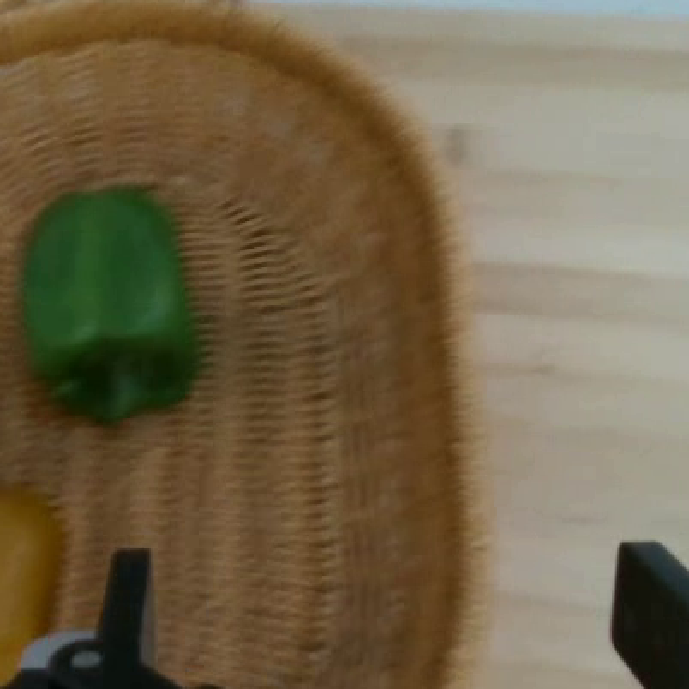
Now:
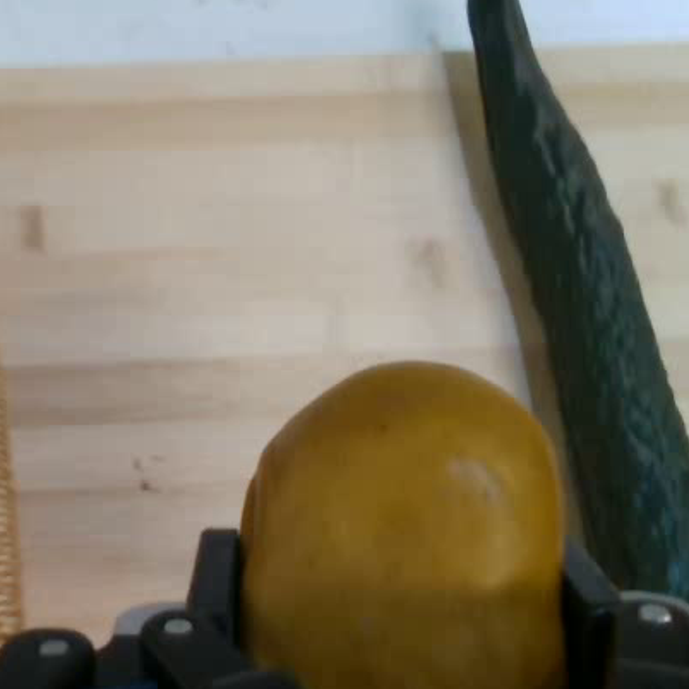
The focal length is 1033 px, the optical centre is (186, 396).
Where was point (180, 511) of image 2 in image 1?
[570, 393]
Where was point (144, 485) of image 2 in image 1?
[540, 369]
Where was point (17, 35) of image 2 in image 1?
out of view
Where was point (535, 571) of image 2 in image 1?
out of view
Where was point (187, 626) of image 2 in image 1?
on the gripper
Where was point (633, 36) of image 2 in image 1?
out of view
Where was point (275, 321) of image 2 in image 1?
[670, 245]
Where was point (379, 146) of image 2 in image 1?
out of view
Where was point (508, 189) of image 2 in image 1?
out of view
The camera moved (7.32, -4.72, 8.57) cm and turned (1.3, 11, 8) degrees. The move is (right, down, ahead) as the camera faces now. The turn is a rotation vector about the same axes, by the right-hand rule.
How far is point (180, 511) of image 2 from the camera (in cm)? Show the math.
In image 1: (570, 393)
Lens distortion: small
Without the rotation = (570, 393) rotated by (-1.3, -11, -8) degrees = (355, 379)
Parallax in x = 355 - 180 = 175 px
Pixels from centre = 355 - 186 = 169 px
Depth = (focal length · move right - pixels from centre · move ahead) / parallax = (1033 · 7.32 - 169 · 8.57) / 175 = (7561.56 - 1448.33) / 175 = 6113.23 / 175 = 34.9 cm
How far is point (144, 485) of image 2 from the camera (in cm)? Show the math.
In image 1: (540, 369)
Lens distortion: small
Without the rotation = (540, 369) rotated by (-1.3, -11, -8) degrees = (325, 360)
Parallax in x = 325 - 144 = 181 px
Pixels from centre = 325 - 186 = 139 px
Depth = (focal length · move right - pixels from centre · move ahead) / parallax = (1033 · 7.32 - 139 · 8.57) / 181 = (7561.56 - 1191.23) / 181 = 6370.33 / 181 = 35.2 cm
